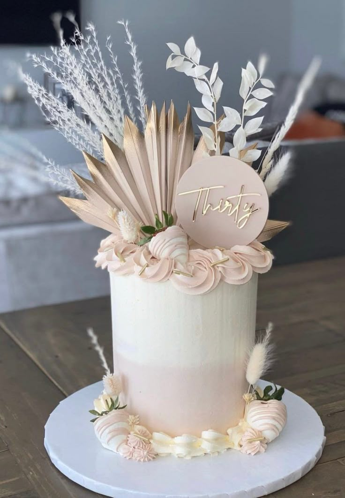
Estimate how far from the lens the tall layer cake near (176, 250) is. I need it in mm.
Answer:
938
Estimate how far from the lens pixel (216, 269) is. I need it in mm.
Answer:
942
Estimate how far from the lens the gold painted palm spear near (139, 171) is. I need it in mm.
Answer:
967
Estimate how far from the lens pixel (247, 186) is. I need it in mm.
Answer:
952
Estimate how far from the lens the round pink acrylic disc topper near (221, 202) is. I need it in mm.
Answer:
959
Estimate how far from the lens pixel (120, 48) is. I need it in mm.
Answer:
1125
